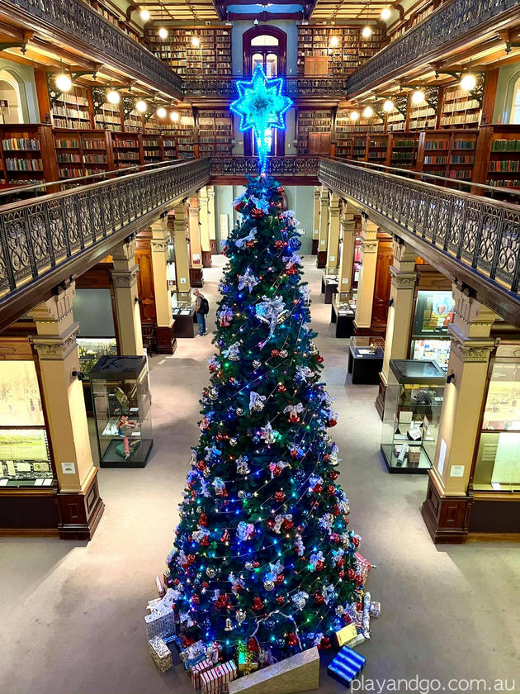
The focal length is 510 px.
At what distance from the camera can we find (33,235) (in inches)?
191

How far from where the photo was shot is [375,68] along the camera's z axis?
14477mm

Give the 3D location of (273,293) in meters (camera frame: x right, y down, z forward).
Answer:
(0.12, -0.45, 4.33)

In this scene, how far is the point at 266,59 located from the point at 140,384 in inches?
680

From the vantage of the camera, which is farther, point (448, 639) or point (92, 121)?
point (92, 121)

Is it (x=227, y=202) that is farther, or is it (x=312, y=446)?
(x=227, y=202)

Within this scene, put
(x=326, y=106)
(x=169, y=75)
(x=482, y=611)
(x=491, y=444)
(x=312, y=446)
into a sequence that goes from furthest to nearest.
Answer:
1. (x=326, y=106)
2. (x=169, y=75)
3. (x=491, y=444)
4. (x=482, y=611)
5. (x=312, y=446)

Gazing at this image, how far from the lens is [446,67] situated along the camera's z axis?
936 centimetres

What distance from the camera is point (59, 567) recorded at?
6.43 meters

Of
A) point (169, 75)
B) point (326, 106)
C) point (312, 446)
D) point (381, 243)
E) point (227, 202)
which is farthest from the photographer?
point (227, 202)

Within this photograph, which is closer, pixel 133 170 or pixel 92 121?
pixel 133 170

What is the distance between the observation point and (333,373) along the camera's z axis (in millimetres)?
12328

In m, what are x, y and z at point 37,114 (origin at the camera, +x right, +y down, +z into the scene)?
(-4.54, -4.75, 10.44)

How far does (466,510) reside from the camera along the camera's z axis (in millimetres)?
6758

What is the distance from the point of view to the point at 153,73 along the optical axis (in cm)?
1432

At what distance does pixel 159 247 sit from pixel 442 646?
10.00 m

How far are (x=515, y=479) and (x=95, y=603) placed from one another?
18.2 feet

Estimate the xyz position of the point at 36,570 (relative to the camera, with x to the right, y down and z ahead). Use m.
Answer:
(-2.79, 2.79, 6.38)

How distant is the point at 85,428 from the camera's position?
6.99 m

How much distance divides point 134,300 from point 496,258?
22.2 feet

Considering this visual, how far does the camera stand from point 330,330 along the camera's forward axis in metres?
15.2

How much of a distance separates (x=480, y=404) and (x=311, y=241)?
65.9 ft

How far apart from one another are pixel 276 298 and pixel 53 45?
6.74 m
